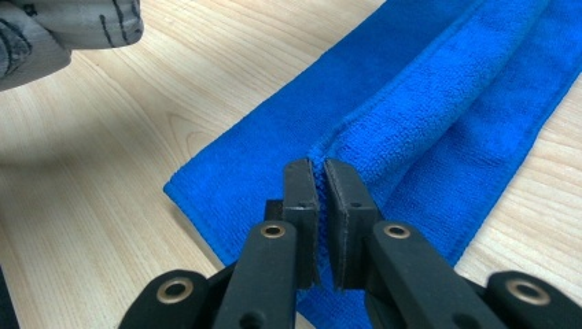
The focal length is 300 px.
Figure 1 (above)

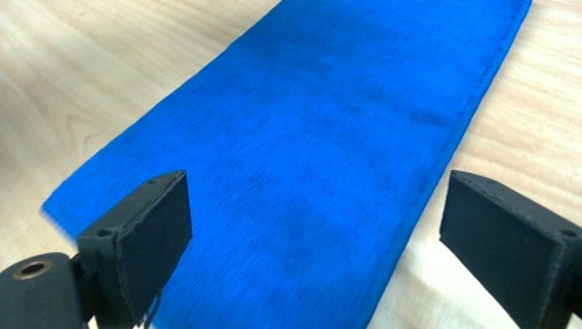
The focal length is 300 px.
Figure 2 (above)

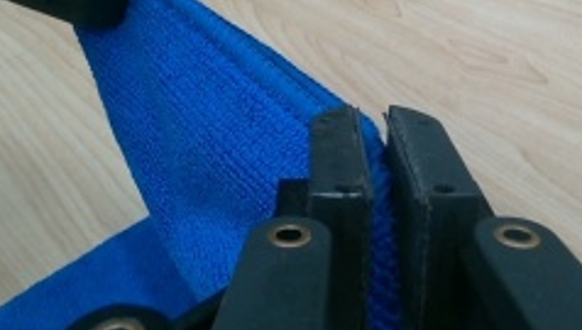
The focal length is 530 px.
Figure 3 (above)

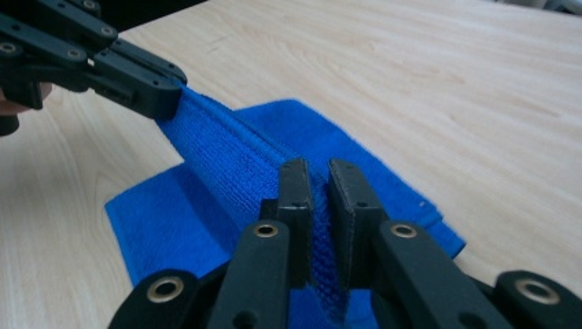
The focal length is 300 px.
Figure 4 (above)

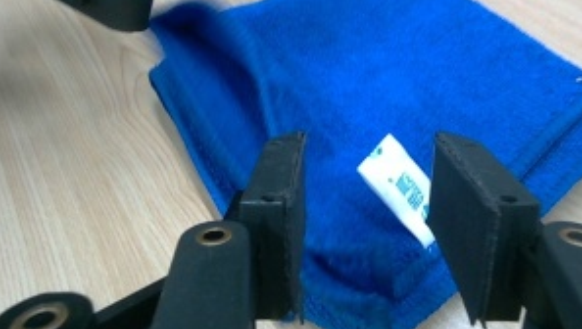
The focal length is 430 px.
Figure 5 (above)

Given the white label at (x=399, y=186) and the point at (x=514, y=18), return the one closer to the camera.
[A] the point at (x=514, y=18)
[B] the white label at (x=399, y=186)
B
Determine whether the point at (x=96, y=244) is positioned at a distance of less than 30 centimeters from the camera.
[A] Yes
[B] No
A
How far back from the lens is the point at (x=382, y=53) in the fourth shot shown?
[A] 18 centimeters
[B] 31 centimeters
B
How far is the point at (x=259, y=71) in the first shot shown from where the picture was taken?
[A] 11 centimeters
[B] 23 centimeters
B
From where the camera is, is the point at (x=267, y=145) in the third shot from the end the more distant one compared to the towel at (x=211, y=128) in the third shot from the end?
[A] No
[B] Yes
A
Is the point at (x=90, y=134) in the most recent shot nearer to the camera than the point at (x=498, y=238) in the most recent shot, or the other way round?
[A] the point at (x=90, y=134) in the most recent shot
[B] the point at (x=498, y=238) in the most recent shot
B
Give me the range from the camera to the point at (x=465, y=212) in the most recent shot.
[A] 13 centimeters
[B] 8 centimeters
B
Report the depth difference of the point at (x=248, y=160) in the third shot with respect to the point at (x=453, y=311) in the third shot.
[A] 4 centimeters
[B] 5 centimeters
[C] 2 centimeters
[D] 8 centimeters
A
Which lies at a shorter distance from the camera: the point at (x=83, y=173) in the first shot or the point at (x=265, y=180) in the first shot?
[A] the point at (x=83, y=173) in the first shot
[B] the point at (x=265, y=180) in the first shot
B
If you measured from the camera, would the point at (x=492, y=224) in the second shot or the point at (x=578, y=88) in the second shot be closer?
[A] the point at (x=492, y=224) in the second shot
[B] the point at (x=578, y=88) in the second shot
A
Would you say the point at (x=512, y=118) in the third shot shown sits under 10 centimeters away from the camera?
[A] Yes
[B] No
B
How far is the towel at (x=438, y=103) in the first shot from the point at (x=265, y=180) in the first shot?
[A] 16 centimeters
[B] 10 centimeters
B
